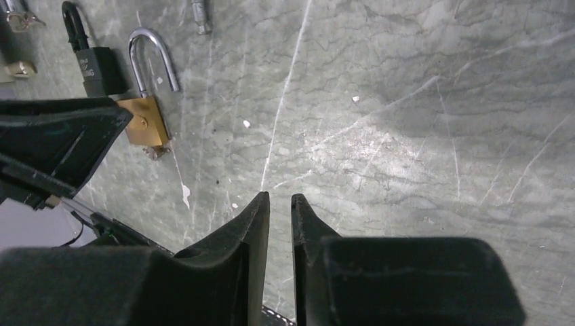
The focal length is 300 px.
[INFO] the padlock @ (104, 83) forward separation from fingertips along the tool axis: 17.3 centimetres.
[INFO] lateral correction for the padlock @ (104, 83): Left.
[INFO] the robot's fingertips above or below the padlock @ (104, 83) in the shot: Below.
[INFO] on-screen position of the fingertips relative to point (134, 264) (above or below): Above.
